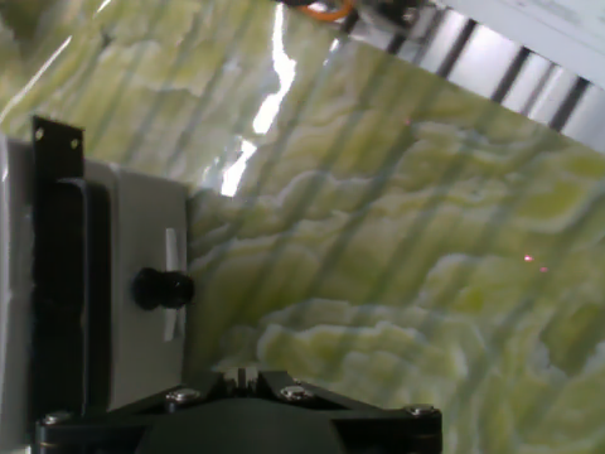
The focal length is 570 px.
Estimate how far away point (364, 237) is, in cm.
40.4
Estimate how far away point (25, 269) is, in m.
0.295
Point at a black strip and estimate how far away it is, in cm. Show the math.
Position in the image: (562, 115)
Endpoints: (553, 129), (585, 79)
Apparent size = √((585 − 553)² + (129 − 79)²) = 59 px
Real size ≈ 3.5 cm
Depth = focal length × real size / apparent size = 570 × 3.5 / 59 = 33.8 cm
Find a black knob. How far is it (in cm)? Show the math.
Position in the image: (161, 288)
Endpoints: (131, 288), (193, 288)
Apparent size = 193 − 131 = 62 px
Real size ≈ 4.0 cm
Depth = focal length × real size / apparent size = 570 × 4.0 / 62 = 36.8 cm
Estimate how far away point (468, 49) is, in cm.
38.6
